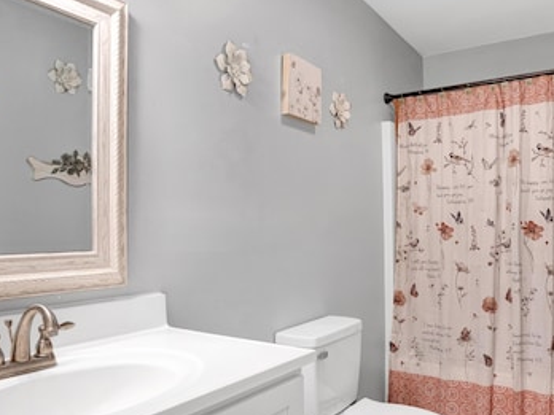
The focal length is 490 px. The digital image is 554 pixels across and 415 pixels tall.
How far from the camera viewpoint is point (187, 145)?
5.36 ft

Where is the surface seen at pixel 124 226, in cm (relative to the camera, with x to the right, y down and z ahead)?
(-42, 6, 141)

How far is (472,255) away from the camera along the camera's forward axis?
253 cm

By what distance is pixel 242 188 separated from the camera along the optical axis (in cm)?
183

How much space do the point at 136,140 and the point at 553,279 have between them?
6.63 feet

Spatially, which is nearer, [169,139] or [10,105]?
[10,105]

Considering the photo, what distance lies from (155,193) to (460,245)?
68.2 inches

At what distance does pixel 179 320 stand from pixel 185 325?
0.03 meters

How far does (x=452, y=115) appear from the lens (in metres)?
2.67

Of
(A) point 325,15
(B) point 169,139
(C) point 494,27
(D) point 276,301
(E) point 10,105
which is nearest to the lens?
(E) point 10,105

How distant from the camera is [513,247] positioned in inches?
95.3

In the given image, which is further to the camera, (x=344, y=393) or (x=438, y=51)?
(x=438, y=51)

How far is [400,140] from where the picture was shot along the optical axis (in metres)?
2.84

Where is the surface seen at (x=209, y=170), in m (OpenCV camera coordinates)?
(-0.22, -0.12, 1.70)

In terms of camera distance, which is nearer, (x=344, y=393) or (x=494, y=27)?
(x=344, y=393)

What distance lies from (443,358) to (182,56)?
6.60 feet

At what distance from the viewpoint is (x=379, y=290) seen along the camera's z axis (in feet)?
9.04

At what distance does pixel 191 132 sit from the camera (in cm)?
165

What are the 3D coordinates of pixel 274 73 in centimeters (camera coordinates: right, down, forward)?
(0, -53, 203)

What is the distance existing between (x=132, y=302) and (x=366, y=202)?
1.60 meters

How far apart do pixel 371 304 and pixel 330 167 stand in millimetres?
828

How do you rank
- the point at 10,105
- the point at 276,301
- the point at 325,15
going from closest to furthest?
the point at 10,105, the point at 276,301, the point at 325,15

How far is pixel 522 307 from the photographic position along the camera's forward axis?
237 cm
